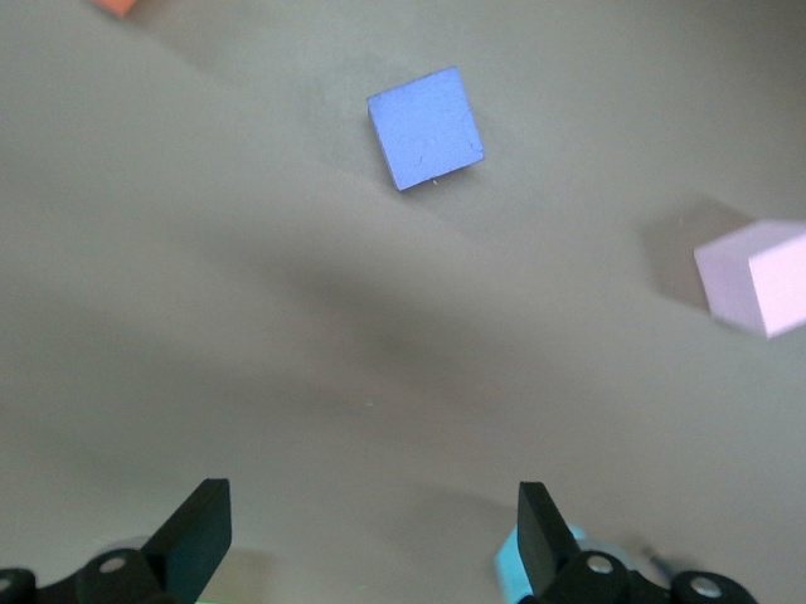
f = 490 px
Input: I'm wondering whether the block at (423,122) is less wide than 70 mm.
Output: Yes
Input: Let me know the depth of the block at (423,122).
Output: Approximately 29.6 cm.
